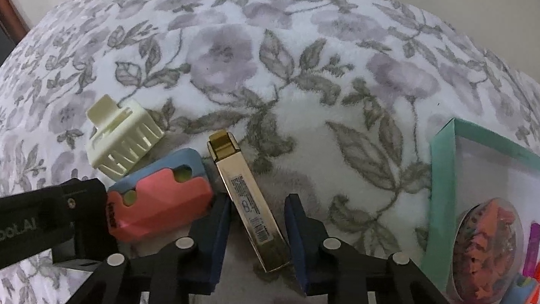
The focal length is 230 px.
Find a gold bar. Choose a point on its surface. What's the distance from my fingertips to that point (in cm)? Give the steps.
Where the fingertips would meet: pixel (257, 202), depth ≈ 12.9 cm
Gold bar: pixel (266, 239), depth ≈ 10.2 cm
Ahead = object depth − fingertip depth = 10.2 − 12.9 = -2.7 cm
Right of the fingertips ≈ 0.4 cm
Down from the fingertips ≈ 1.1 cm
Straight-line distance = √(ahead² + right² + down²) = √((-2.7)² + 0.4² + 1.1²) = 2.9 cm
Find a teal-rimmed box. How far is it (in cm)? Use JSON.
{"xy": [436, 263], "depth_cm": 8.3}
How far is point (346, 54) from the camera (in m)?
0.174
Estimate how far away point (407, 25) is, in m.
0.197
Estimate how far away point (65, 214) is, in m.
0.086
